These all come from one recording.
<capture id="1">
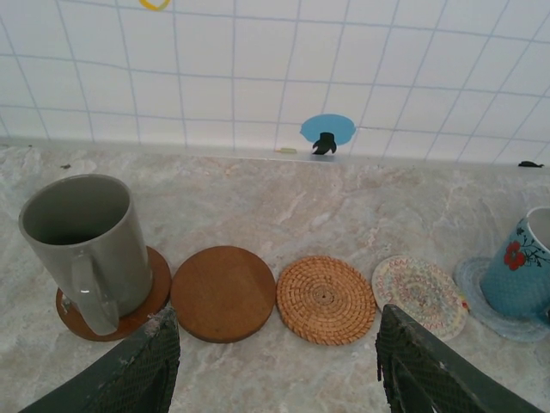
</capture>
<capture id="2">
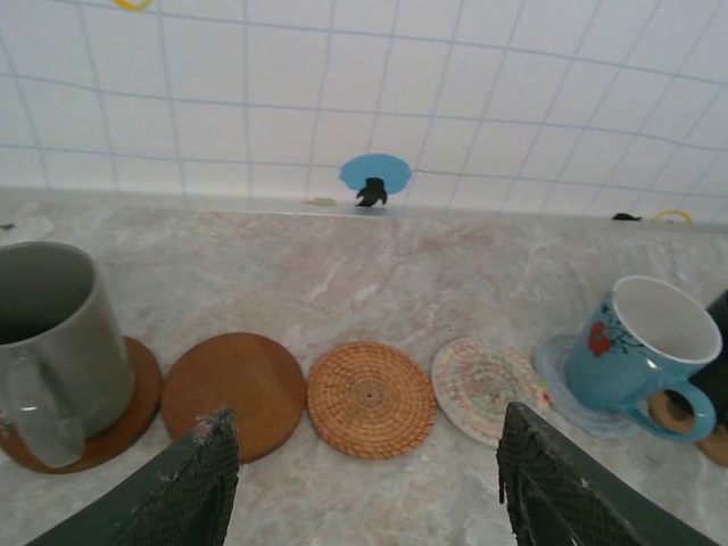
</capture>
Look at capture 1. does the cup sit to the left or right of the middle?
left
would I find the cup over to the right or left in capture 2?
left
